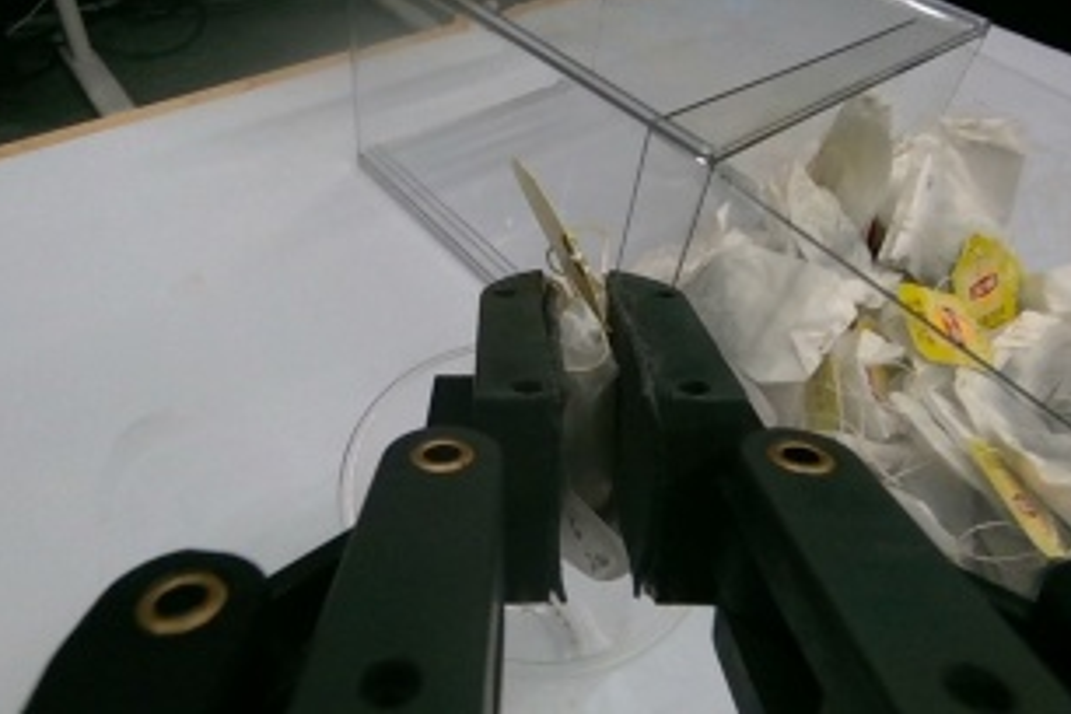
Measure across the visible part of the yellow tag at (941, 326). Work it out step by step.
Real size ≈ 3.0 cm
Opposite edges: (914, 284), (967, 367)
Size in the image = sqrt((967 - 914)^2 + (367 - 284)^2) = 98 px
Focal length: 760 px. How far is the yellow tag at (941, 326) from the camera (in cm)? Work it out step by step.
Distance from the camera = focal length * real size / size in the image = 760 * 3.0 / 98 = 23.3 cm
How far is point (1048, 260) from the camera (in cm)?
28.1
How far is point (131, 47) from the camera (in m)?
1.722
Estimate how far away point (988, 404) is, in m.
0.219
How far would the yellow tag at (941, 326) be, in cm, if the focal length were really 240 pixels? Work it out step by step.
Distance from the camera = focal length * real size / size in the image = 240 * 3.0 / 98 = 7.3 cm
